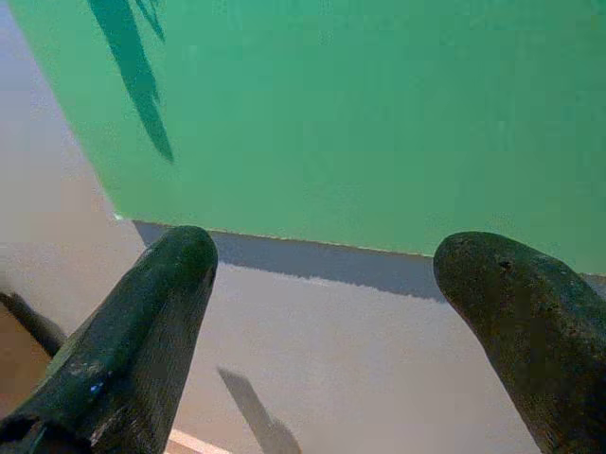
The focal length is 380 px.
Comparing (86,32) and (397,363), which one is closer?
(86,32)

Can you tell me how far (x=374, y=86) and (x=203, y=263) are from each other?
12.0 centimetres

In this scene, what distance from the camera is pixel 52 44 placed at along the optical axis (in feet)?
0.774

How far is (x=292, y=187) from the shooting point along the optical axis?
8.78 inches

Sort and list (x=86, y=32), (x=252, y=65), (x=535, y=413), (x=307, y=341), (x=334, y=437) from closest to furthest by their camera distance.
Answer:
1. (x=535, y=413)
2. (x=252, y=65)
3. (x=86, y=32)
4. (x=307, y=341)
5. (x=334, y=437)

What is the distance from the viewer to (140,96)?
0.230 meters

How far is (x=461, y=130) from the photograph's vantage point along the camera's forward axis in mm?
166

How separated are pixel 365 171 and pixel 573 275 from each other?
0.433 ft

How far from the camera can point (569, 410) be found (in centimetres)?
6.2

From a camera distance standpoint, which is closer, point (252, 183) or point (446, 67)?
point (446, 67)

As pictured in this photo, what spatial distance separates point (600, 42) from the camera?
0.131 metres

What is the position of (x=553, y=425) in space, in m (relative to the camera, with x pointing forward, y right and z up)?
(0.066, 0.043, -0.035)

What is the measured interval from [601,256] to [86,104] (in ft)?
1.006

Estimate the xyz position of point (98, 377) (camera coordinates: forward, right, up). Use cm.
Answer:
(5.5, -2.9, -2.2)

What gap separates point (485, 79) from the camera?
151 mm

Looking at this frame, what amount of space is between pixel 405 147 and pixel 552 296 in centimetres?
12.3

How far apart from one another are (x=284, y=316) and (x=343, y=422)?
15.9 cm

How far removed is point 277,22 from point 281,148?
0.205 feet

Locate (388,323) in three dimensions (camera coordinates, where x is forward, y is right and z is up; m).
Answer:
(0.276, 0.062, -0.073)

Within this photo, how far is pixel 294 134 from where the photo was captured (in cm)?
20.2

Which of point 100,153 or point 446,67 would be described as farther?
point 100,153

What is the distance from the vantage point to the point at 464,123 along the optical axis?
0.163 meters

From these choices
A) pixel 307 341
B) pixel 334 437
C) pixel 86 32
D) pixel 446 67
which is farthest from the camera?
pixel 334 437
